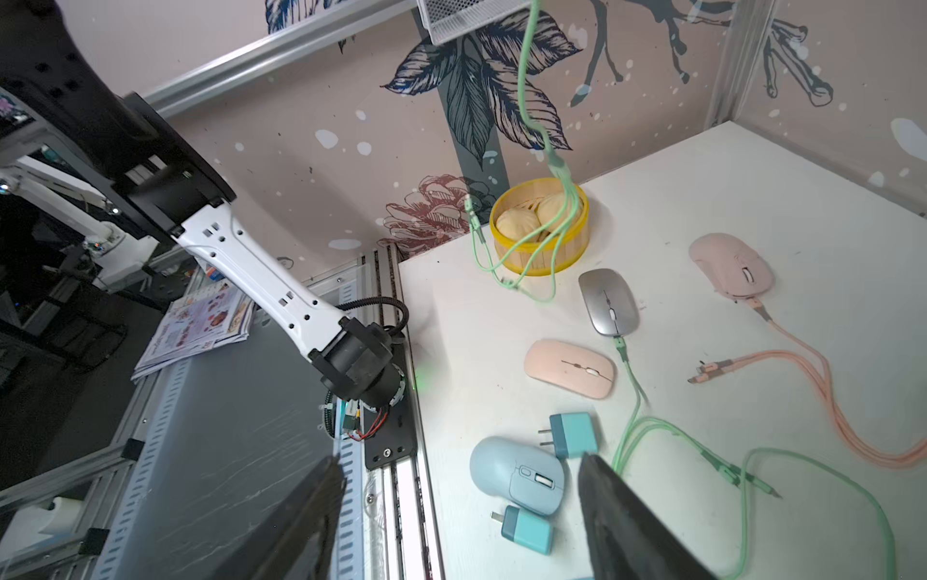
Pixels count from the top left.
Is the silver mouse located at column 610, row 305 small enough across to fit a 10 centimetres opening?
Yes.
How long is it, the silver mouse located at column 610, row 305 in centimeters? A rough figure will do.
Roughly 10 centimetres.
From where this photo was taken, how far away is the yellow basket in centimeters? A rough figure will do.
Roughly 58 centimetres from the viewpoint.
